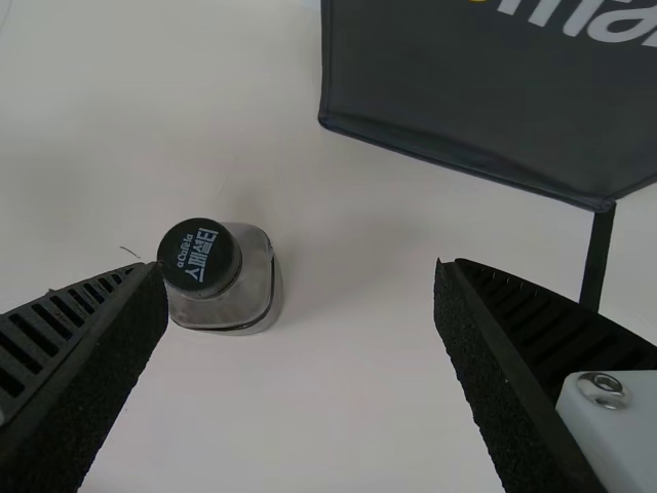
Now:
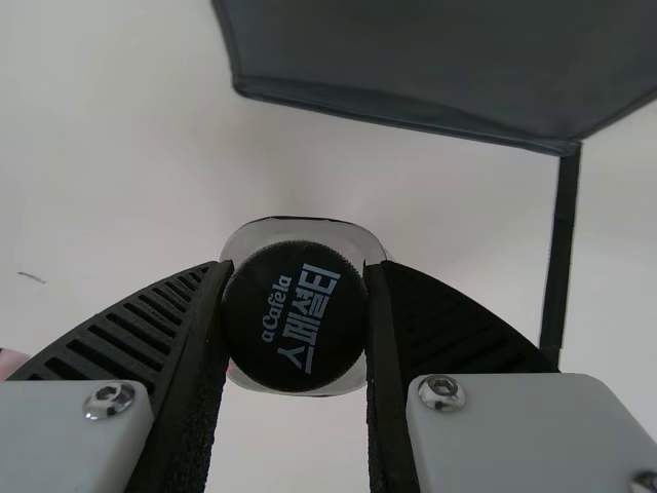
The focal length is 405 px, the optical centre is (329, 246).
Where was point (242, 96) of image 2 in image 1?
[324, 128]
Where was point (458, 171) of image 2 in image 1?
[502, 213]
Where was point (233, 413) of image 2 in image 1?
[280, 394]
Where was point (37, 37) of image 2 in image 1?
[165, 62]
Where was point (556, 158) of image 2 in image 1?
[592, 214]
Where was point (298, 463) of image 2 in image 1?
[331, 450]
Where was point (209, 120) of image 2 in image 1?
[293, 143]
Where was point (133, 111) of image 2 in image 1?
[232, 128]
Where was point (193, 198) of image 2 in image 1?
[271, 205]
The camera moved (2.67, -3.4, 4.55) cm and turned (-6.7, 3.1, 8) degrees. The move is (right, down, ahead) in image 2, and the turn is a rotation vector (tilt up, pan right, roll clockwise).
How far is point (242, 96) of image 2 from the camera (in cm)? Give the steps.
Same point in image 1: (324, 128)
Lens distortion: small
Without the rotation = (324, 128) rotated by (6.7, -3.1, -8) degrees = (281, 78)
Disparity in x = 281 − 242 = 39 px
Pixels from centre = 281 − 329 = -48 px
Depth = (focal length × move right − pixels from centre × move ahead) ÷ disparity = (405 × 2.67 − (-48) × 4.55) ÷ 39 = (1081.35 − (-218.4)) ÷ 39 = 1299.75 ÷ 39 = 33.3 cm
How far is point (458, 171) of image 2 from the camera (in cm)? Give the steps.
Same point in image 1: (502, 213)
Lens distortion: small
Without the rotation = (502, 213) rotated by (6.7, -3.1, -8) degrees = (470, 144)
Disparity in y = 144 − 171 = -27 px
Pixels from centre = 144 − 246 = -102 px
Depth = (focal length × move down − pixels from centre × move ahead) ÷ disparity = (405 × (-3.4) − (-102) × 4.55) ÷ (-27) = (-1377 − (-464.1)) ÷ (-27) = -912.9 ÷ (-27) = 33.8 cm
